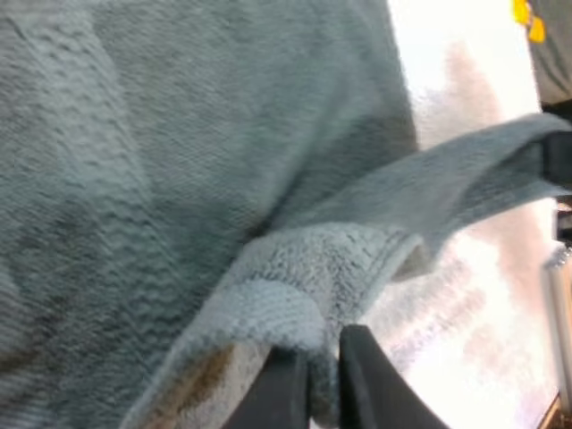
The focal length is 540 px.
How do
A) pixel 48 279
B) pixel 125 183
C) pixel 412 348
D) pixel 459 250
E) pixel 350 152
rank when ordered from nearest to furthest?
pixel 48 279, pixel 125 183, pixel 350 152, pixel 412 348, pixel 459 250

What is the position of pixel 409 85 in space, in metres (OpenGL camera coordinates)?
(0.071, 0.088, -0.346)

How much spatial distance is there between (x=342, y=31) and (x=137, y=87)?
0.141 meters

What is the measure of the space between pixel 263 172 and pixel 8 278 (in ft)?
0.360

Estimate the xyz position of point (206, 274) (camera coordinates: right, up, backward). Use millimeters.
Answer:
(-34, -19, -203)

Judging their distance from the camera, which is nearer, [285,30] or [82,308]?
[82,308]

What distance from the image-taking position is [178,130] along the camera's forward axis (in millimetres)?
200

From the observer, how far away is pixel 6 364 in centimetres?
14.7

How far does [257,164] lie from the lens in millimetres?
230

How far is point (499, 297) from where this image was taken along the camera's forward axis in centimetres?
42.1

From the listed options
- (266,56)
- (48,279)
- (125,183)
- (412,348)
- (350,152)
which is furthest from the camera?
(412,348)

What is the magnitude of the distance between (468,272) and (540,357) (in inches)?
6.35

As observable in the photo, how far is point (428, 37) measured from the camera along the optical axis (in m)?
0.374

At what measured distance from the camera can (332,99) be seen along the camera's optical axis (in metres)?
0.278

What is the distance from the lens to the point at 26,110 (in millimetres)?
159

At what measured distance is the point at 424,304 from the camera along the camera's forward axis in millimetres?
328

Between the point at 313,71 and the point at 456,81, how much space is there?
17.7 centimetres

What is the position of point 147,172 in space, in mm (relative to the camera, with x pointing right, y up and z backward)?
(-51, 18, -188)

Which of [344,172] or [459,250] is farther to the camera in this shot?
[459,250]

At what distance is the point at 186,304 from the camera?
0.194 metres

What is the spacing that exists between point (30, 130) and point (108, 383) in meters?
0.079

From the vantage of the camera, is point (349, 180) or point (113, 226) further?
point (349, 180)

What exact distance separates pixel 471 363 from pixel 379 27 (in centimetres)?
22.7
